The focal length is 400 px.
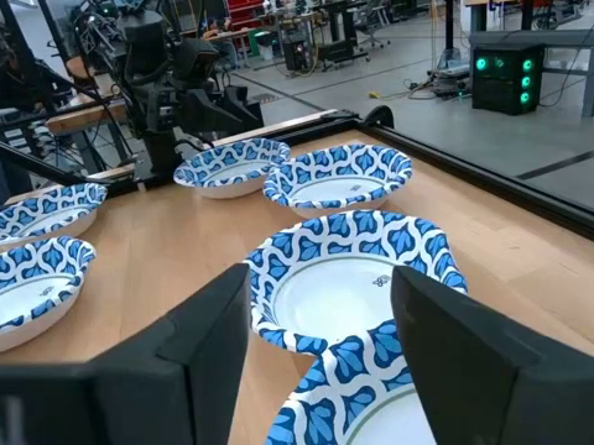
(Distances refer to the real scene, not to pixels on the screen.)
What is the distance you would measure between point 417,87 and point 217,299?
423.2 cm

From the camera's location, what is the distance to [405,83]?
4.00 metres

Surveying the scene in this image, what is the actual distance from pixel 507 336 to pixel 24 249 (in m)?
0.51

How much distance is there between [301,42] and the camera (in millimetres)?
4713

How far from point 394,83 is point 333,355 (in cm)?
422.0

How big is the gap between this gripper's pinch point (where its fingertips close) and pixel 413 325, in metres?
0.03

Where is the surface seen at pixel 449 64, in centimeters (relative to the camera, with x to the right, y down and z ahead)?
(144.1, -149.3, 382.5)

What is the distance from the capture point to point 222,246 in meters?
0.47

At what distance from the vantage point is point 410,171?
0.46 meters

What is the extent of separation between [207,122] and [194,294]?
0.47 meters

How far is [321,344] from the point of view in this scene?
25.0 cm

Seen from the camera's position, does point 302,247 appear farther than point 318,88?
No

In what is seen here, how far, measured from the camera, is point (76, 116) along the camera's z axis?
5.337 feet

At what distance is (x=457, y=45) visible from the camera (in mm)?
4096

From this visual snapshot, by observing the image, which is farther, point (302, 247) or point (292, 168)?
point (292, 168)

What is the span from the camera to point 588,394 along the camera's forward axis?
0.05m

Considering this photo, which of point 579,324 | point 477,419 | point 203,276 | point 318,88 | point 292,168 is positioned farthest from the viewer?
point 318,88

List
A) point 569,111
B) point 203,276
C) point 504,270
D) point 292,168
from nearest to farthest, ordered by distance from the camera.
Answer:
point 504,270
point 203,276
point 292,168
point 569,111

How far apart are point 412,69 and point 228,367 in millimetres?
4732

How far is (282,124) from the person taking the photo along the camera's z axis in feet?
2.92

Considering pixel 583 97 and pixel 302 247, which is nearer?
pixel 302 247

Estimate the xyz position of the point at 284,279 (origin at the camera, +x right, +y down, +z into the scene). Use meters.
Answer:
(-0.012, 0.053, 0.368)

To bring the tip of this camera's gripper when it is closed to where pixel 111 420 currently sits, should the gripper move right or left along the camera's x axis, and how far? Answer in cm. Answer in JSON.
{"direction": "left", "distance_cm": 2.4}

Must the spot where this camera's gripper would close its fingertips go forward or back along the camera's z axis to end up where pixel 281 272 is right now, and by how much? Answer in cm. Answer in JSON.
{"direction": "forward", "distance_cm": 26.0}

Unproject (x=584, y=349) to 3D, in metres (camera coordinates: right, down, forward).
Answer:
(0.186, 0.082, 0.263)

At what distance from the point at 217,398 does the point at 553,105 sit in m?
3.61

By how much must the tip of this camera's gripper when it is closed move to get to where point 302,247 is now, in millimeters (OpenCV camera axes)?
(-2, 6, 276)
